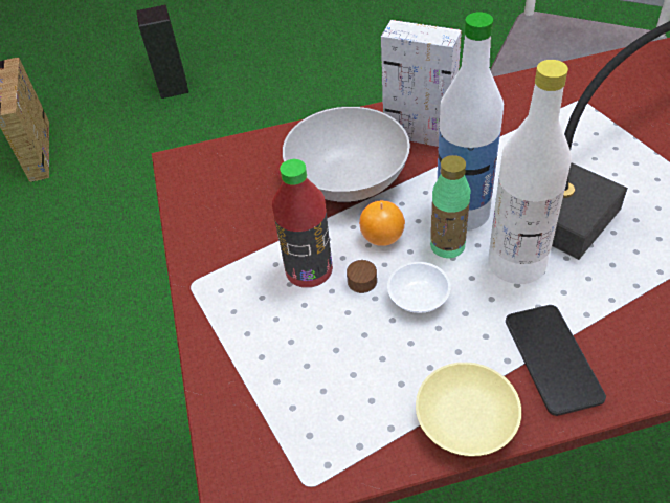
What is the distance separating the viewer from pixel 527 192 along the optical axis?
2.641 ft

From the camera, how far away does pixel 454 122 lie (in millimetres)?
860

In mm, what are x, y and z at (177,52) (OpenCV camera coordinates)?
(-590, -742, 2696)

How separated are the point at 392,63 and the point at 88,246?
159.2 centimetres

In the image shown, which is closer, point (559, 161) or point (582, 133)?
point (559, 161)

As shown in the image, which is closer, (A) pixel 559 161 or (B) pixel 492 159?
(A) pixel 559 161

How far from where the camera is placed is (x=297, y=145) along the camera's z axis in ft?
3.526

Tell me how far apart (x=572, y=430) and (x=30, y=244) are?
2.019m

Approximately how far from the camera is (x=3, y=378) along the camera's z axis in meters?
2.021

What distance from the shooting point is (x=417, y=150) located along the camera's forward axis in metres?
1.110

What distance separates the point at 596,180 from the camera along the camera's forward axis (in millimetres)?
973

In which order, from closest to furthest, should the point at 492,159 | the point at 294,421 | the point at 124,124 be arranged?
1. the point at 294,421
2. the point at 492,159
3. the point at 124,124

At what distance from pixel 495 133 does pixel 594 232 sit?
0.626ft

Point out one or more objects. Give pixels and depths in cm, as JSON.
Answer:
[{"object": "box", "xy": [418, 75], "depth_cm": 102.7}, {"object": "bottle", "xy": [531, 183], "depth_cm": 79.4}, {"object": "bowl", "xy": [349, 151], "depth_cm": 110.5}]

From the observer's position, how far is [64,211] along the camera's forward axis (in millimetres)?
2449

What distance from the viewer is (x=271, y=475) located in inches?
30.81

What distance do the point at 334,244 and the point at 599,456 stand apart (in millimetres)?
1113

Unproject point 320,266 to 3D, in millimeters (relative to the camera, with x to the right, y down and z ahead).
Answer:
(-18, 19, 924)
